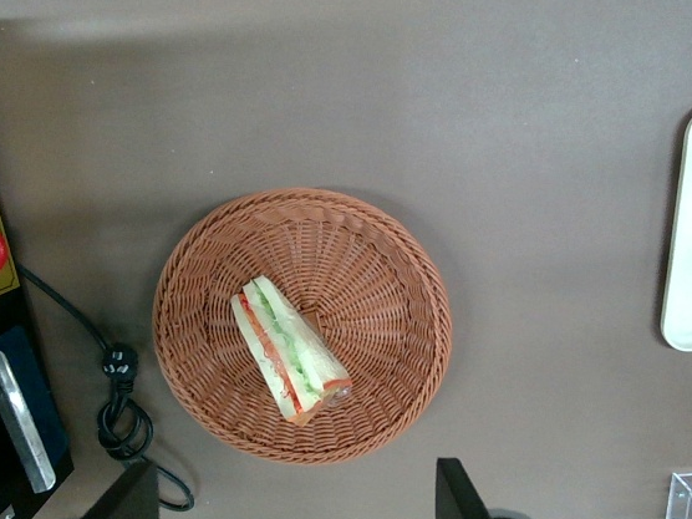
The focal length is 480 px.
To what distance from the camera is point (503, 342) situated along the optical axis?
0.53 metres

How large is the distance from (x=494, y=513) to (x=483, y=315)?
26.5cm

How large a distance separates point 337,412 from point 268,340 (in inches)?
5.58

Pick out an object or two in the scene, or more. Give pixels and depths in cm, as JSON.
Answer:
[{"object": "sandwich", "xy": [291, 365], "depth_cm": 43.1}, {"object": "basket", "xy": [390, 261], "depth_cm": 49.5}]

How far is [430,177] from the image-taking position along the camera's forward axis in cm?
48.9

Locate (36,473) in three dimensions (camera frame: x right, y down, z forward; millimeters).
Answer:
(-307, 213, 484)

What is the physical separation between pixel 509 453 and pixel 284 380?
0.31 meters

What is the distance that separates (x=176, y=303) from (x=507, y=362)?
36.1cm

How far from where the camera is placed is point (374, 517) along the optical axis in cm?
58.8

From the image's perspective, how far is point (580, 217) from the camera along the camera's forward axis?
49.3cm

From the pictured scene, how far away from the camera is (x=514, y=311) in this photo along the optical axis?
0.52 metres

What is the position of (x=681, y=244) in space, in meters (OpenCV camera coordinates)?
(0.355, -0.016, 0.493)

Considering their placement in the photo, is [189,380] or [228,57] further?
[189,380]

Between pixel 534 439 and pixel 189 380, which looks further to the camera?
pixel 534 439

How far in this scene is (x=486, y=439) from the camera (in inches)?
21.95

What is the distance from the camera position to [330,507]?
0.59 m

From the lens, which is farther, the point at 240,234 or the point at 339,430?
the point at 339,430

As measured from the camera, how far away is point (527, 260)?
506 mm
